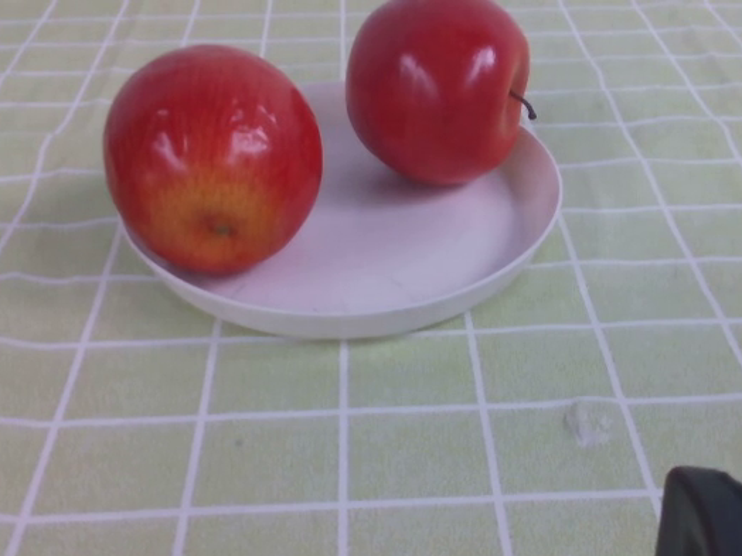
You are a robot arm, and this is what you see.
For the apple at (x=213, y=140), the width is 81 mm.
